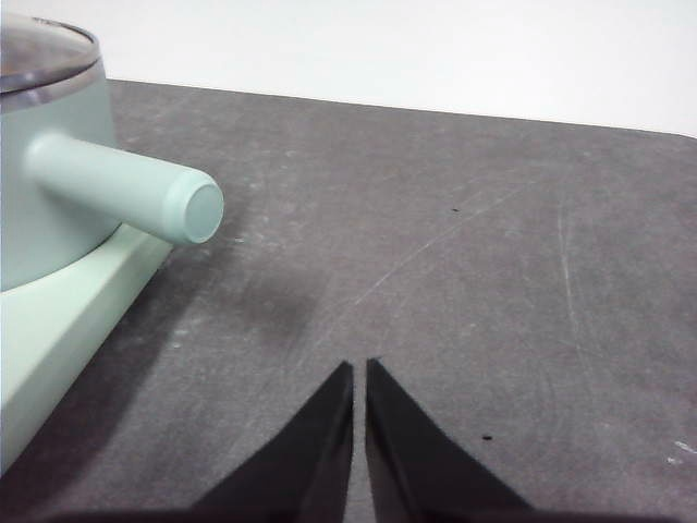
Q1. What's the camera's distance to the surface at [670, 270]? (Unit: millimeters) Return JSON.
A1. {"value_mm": 391}

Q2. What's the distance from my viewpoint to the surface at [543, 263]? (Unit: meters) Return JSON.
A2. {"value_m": 0.39}

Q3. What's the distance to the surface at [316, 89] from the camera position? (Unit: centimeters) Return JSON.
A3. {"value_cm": 68}

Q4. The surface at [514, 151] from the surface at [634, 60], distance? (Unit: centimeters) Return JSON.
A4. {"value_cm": 21}

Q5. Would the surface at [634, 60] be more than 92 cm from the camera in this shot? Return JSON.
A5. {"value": false}

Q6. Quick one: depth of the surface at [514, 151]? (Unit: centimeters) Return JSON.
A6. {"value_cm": 58}

